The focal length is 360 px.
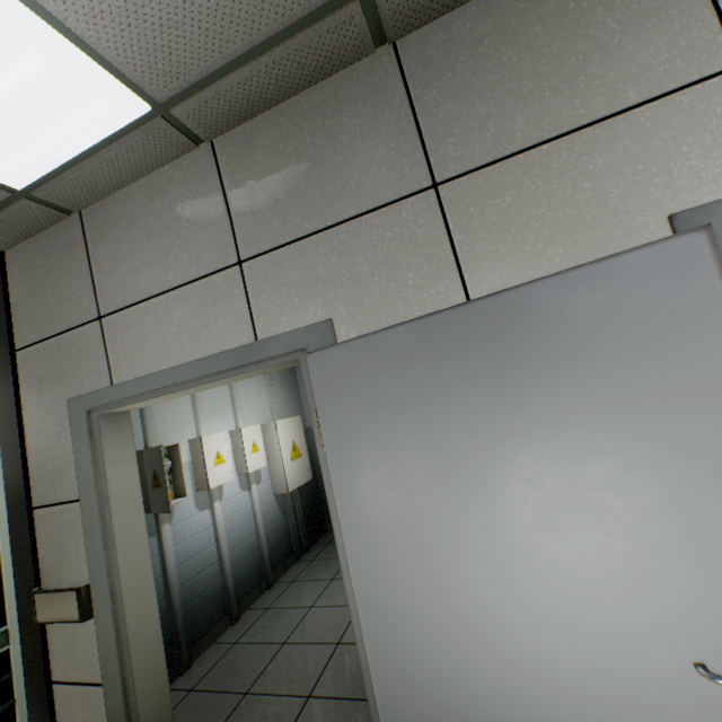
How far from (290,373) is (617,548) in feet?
16.5

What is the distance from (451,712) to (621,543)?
846 mm

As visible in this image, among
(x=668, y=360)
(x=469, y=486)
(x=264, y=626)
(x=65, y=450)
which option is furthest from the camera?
(x=264, y=626)

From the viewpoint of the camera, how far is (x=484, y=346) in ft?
3.89

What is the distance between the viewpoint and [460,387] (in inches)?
48.1

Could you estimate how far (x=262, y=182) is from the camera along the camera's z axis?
1765mm

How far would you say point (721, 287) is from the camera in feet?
2.98

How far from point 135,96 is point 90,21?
0.31m

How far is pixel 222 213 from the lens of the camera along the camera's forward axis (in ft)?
6.02

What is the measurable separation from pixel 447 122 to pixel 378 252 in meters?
0.59

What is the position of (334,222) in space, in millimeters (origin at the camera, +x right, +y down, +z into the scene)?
(-120, -624, 1630)

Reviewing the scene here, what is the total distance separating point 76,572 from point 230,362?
63.6 inches

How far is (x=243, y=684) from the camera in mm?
2627

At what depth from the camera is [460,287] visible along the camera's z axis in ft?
4.72

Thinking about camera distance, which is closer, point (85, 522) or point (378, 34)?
point (378, 34)

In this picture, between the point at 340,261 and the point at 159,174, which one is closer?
the point at 340,261

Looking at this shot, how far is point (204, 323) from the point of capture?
1.85 meters

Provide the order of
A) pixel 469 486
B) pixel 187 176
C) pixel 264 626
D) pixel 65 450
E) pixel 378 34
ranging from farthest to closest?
pixel 264 626 → pixel 65 450 → pixel 187 176 → pixel 378 34 → pixel 469 486

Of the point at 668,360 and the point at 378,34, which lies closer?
the point at 668,360

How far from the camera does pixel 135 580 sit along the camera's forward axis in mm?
2035

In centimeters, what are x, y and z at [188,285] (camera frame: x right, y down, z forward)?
(-90, -39, 189)

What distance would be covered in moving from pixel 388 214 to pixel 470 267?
1.40 feet

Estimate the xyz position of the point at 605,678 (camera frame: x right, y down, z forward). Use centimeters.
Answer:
(70, 91, 103)
